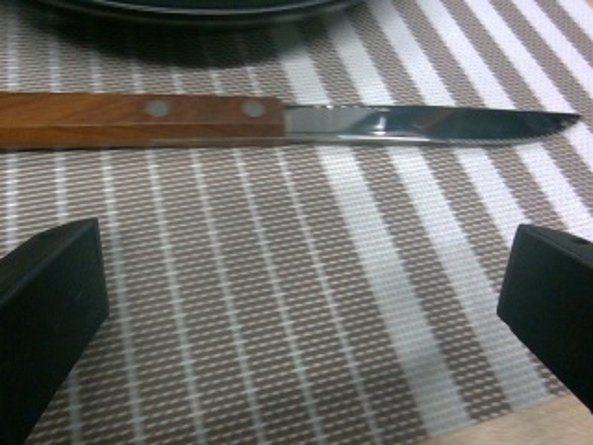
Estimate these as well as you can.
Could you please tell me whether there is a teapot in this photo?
No, there isn't.

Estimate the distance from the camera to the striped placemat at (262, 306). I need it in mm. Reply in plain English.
Estimated at 103mm.

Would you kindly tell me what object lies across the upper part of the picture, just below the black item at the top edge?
It is a knife with a brown wooden handle.

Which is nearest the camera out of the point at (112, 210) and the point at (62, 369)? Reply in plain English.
Going with the point at (62, 369).

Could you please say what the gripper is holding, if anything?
The gripper is open and isn't holding anything.

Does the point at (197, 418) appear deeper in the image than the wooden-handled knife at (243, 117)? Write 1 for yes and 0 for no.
0

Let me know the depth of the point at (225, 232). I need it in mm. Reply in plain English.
About 110mm.

